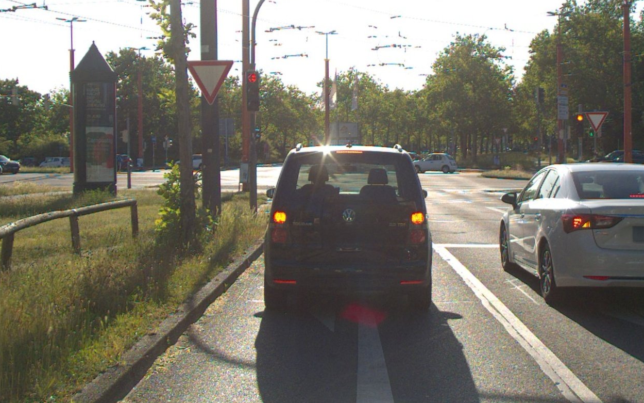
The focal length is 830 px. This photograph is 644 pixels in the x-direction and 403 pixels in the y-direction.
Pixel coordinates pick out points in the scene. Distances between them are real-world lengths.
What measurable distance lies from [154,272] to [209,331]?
5.80 feet

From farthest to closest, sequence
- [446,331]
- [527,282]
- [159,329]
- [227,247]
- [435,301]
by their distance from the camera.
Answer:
[227,247] > [527,282] > [435,301] > [446,331] > [159,329]

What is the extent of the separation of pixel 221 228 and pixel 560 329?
24.3 feet

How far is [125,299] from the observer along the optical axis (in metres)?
7.60

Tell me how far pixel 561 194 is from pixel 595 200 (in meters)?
0.62

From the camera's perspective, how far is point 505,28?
33.8 m

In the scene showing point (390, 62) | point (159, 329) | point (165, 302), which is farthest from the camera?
point (390, 62)

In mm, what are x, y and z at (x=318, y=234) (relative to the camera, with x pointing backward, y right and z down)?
(-8093, -32, 305)

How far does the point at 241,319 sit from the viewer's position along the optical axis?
8.06 m

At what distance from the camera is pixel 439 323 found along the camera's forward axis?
782 cm

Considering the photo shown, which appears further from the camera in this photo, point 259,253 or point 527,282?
point 259,253

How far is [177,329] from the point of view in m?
6.95

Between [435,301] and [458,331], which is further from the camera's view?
[435,301]

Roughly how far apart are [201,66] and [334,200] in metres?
5.67

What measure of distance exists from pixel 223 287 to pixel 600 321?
4032 mm

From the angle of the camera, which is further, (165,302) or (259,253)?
(259,253)

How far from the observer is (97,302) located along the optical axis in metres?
7.56

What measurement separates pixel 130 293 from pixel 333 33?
239ft

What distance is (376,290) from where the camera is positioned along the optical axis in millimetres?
8223

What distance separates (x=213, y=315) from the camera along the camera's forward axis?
323 inches

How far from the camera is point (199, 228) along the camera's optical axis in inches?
495

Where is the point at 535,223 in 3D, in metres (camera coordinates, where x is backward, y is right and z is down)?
(-9.79, 2.53, 0.25)

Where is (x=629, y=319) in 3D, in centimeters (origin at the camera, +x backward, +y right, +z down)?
(-800, 298, 109)
